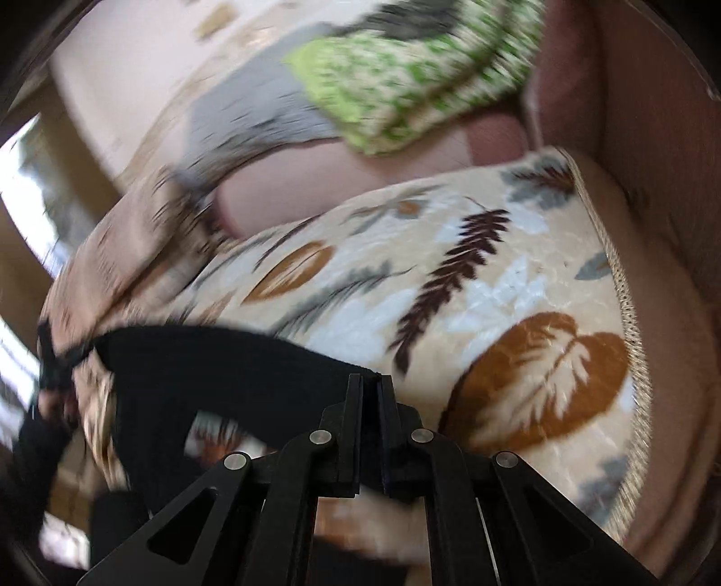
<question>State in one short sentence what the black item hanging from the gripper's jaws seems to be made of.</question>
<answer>It seems to be made of soft fabric.</answer>
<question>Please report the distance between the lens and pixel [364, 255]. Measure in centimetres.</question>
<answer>As far as I can tell, pixel [364, 255] is 35.7 cm from the camera.</answer>
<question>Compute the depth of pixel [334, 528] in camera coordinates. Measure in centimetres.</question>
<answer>The estimated depth of pixel [334, 528] from the camera is 15.5 cm.</answer>
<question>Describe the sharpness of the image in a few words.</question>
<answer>Soft, with blur toward the edges</answer>
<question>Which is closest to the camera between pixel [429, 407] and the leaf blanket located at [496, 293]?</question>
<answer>Of pixel [429, 407] and the leaf blanket located at [496, 293], the camera is closer to pixel [429, 407].</answer>
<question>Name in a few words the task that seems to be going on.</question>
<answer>Handling a black cloth or garment</answer>
